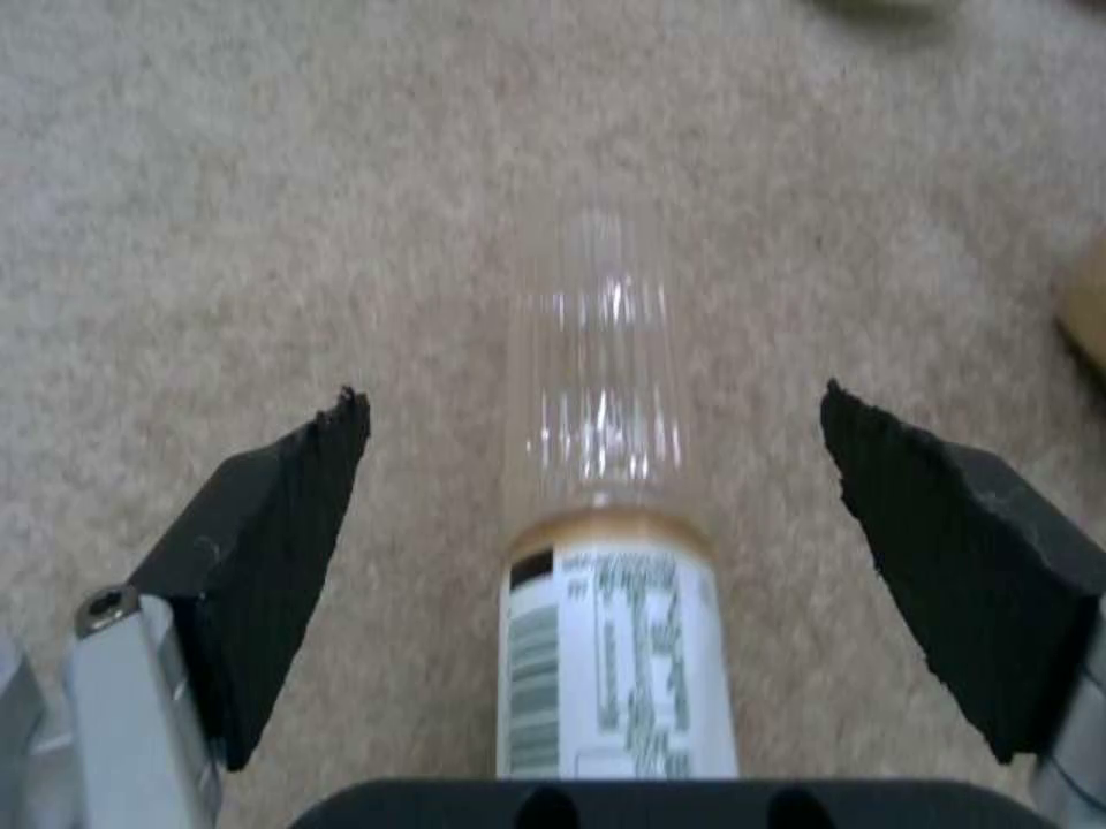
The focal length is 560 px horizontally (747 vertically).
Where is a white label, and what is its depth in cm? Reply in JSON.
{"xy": [612, 669], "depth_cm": 10.9}
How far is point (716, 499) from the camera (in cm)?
18.0
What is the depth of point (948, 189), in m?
0.259
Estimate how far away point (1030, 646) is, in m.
0.078
